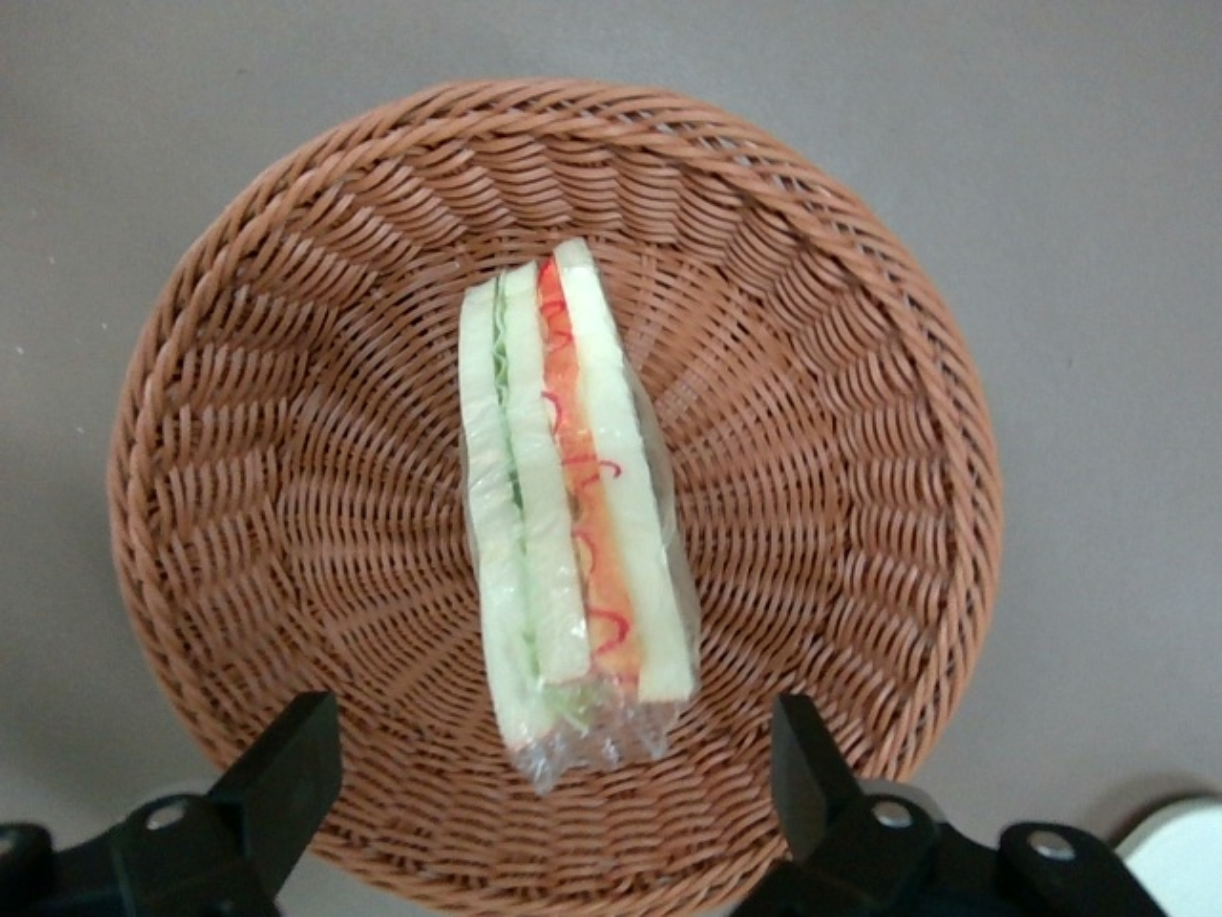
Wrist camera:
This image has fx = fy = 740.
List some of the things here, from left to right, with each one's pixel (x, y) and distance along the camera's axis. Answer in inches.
1. brown wicker basket: [285, 491]; 11.2 in
2. wrapped sandwich: [589, 604]; 6.9 in

